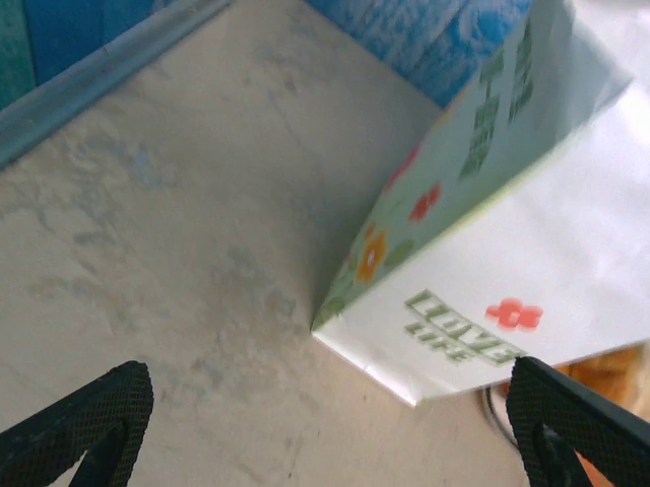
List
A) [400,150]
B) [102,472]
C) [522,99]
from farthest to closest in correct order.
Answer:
[400,150]
[522,99]
[102,472]

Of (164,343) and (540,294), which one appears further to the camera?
(164,343)

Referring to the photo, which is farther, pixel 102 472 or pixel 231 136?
pixel 231 136

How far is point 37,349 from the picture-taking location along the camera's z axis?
0.24 m

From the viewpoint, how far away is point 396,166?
46.0 centimetres

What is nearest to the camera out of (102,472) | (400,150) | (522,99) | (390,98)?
(102,472)

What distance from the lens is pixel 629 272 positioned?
0.518 ft

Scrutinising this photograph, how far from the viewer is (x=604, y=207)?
14.3 centimetres

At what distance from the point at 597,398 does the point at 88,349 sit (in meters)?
0.28

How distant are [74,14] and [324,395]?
1.258ft

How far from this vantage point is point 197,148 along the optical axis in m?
0.35

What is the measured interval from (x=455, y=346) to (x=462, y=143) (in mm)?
122

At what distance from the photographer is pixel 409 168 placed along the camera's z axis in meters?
0.30

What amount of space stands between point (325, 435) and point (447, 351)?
11.8cm

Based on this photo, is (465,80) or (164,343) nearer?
(164,343)

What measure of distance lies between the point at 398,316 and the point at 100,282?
0.20 m

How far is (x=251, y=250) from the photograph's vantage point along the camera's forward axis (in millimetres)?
335

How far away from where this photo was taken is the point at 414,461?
32.0cm

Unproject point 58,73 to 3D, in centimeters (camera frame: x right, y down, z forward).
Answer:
(-24.7, -15.7, 36.0)

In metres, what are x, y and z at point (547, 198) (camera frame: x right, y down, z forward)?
(0.084, -0.017, 0.150)

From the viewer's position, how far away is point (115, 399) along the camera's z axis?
0.267 feet

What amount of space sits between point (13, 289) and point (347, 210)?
0.27m

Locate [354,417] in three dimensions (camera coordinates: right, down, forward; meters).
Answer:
(0.022, 0.138, 0.313)
